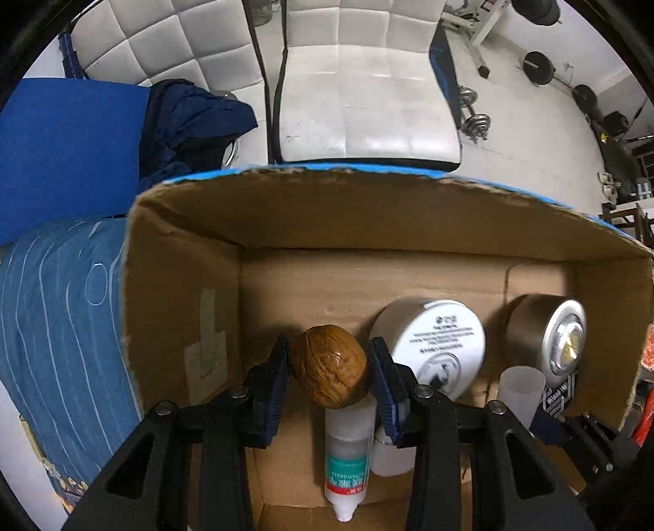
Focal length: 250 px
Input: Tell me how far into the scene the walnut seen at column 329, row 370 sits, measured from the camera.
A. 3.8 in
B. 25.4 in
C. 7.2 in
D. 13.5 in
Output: A. 3.8 in
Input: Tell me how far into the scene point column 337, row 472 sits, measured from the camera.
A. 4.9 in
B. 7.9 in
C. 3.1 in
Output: A. 4.9 in
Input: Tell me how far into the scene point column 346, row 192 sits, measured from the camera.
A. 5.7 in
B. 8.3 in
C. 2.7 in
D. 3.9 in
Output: C. 2.7 in
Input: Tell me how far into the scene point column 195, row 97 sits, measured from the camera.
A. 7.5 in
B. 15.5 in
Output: B. 15.5 in
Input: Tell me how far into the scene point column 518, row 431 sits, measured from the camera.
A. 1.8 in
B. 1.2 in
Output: A. 1.8 in
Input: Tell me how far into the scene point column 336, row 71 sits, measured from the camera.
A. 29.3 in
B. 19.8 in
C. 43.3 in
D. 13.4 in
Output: B. 19.8 in
